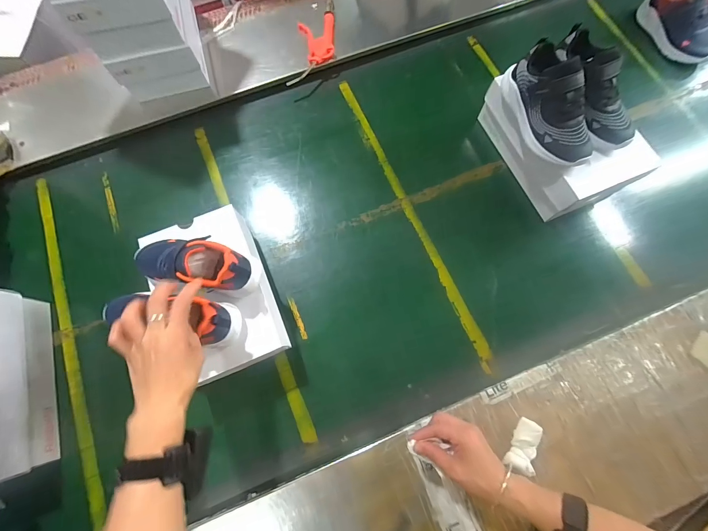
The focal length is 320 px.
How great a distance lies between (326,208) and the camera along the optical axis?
68.6 cm

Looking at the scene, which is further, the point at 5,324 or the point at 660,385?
the point at 660,385

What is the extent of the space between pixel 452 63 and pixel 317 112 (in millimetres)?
363

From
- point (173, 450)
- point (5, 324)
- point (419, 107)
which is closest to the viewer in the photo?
point (173, 450)

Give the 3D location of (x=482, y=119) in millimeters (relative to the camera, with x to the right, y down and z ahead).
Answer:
(296, -336, 739)

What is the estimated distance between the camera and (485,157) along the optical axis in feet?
2.533

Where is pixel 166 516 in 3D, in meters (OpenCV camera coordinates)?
(-0.178, 0.238, 0.304)

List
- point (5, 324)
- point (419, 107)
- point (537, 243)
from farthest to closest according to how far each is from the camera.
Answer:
1. point (419, 107)
2. point (537, 243)
3. point (5, 324)

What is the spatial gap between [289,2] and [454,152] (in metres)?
0.577

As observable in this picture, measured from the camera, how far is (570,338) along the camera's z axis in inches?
28.13

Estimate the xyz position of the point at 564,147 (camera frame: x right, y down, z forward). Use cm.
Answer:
(36.7, -20.7, 56.0)

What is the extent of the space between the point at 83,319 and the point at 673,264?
1.418m

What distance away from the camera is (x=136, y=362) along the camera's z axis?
1.215 ft

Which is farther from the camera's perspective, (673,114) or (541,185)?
(673,114)

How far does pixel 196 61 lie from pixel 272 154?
239 millimetres

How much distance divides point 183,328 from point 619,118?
77.7 centimetres

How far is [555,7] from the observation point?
2.714 ft

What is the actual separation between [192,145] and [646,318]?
101.2 centimetres

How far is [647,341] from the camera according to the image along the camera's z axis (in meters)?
0.604

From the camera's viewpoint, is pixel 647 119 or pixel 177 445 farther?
pixel 647 119

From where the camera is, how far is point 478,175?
712mm

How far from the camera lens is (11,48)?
2.720ft

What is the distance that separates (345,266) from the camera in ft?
2.198
